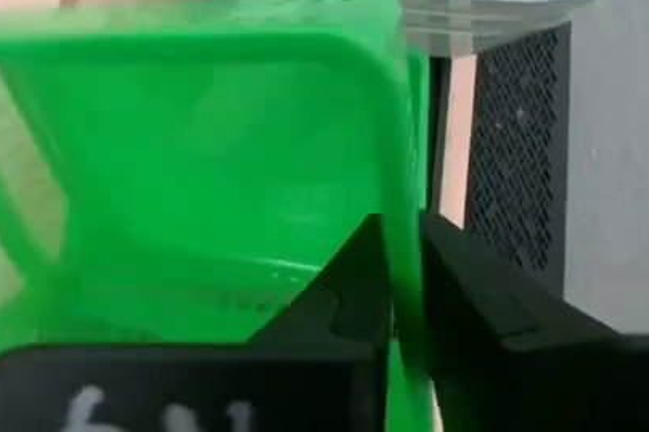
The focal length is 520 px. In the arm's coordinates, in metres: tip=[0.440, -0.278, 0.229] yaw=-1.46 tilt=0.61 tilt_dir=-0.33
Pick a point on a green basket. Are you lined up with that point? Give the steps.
Green basket: pixel (394, 201)
Going straight down, the gripper lands at: (255, 239)
Gap right in the image ≈ -0.011 m (measured in the arm's xy plane; from this camera angle, the point appears right of the landing spot)
Gap up in the image ≈ 0.004 m
Image right, in the arm's axes = (cos(yaw), sin(yaw)) = (cos(-1.46), sin(-1.46)) = (0.111, -0.994)
Image up, in the arm's axes = (-sin(yaw), cos(yaw)) = (0.994, 0.111)
Move = gap right · image right + gap up · image up = -0.011 · (0.111, -0.994) + 0.004 · (0.994, 0.111) = (0.003, 0.011) m
Target = tip + move = (0.440, -0.278) + (0.003, 0.011) = (0.443, -0.267) m
Length of the move = √(0.003² + 0.011²) = 0.011 m
Lined up (within 0.02 m)? 0.011 < 0.02, so yes
